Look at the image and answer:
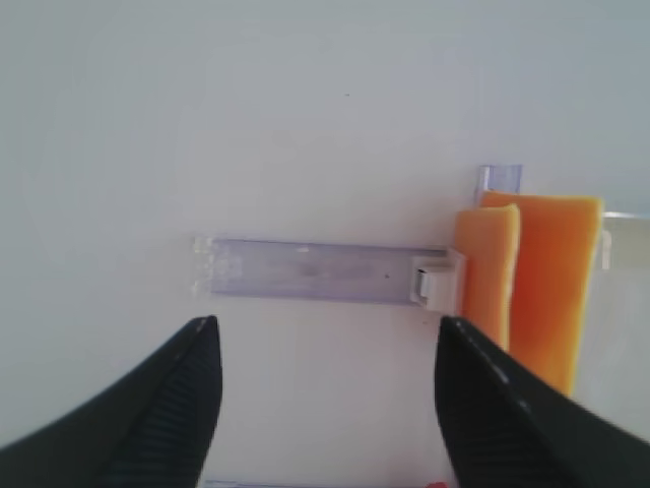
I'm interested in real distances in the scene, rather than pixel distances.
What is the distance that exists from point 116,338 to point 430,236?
7.76 inches

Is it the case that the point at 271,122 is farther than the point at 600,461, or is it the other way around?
the point at 271,122

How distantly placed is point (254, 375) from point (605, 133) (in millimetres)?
250

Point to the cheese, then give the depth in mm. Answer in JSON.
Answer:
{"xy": [528, 280], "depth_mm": 224}

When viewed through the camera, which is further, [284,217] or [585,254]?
[284,217]

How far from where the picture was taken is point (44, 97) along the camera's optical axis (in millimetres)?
290

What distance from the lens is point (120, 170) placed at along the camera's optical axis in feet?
0.96

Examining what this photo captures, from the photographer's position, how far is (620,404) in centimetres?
30.1

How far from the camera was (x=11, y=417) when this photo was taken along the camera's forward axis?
0.30 metres

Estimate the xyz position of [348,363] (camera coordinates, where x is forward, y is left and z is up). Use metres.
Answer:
(0.301, -0.014, -0.085)

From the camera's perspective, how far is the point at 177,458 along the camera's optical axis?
0.294ft

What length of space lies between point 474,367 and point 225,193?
223mm

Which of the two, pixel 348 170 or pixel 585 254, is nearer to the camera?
pixel 585 254

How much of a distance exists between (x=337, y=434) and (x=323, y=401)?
2.2cm

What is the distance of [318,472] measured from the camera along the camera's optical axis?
306 mm

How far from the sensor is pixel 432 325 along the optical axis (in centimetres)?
29.9

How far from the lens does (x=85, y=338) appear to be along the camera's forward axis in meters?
0.30

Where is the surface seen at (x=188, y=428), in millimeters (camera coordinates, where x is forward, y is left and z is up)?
(96, 26, -39)
